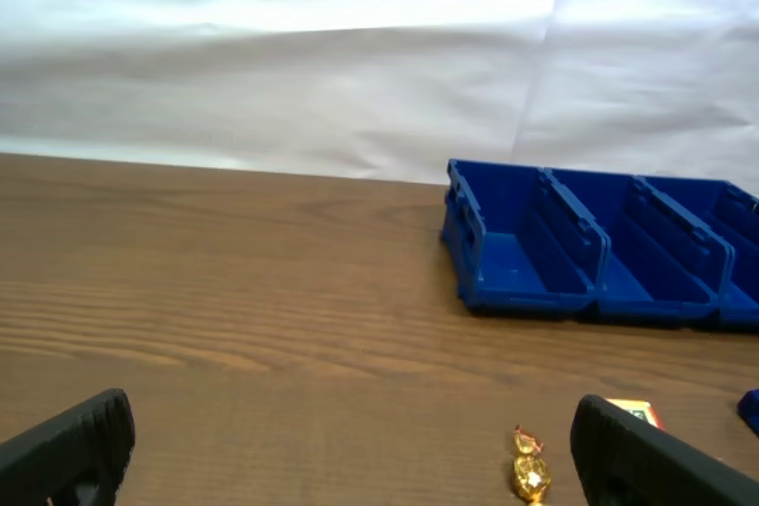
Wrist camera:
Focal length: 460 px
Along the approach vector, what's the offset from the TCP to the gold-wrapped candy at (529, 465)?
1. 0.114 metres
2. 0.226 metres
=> 1
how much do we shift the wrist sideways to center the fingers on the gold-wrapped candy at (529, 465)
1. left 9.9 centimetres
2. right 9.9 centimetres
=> 2
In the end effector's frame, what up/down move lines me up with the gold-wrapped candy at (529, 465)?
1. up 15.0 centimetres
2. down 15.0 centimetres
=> 2
